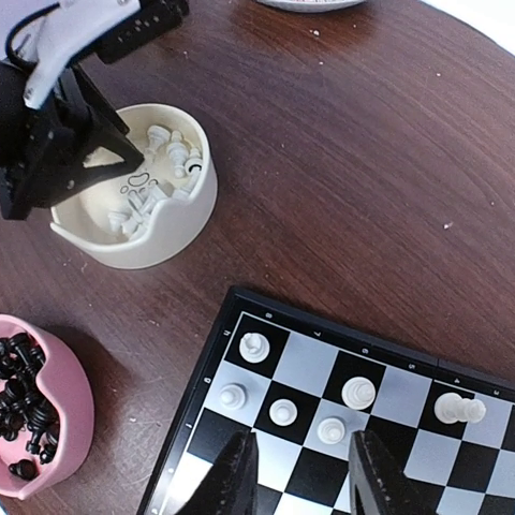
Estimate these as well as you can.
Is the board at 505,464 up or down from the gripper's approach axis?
Down.
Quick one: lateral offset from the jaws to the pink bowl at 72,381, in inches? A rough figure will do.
Left: 6 in.
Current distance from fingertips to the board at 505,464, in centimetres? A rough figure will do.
19 cm.
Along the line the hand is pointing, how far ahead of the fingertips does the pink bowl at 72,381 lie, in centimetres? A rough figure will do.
8 cm.
